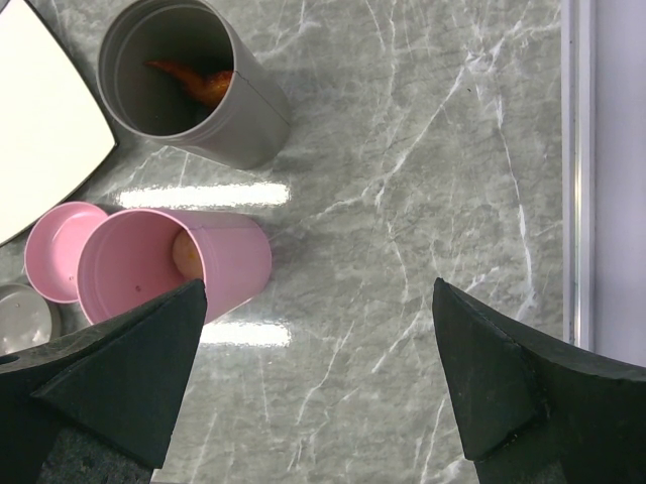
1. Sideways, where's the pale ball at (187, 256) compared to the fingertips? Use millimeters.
Left by 145 millimeters.
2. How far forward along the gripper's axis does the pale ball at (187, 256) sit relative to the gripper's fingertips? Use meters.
0.17 meters.
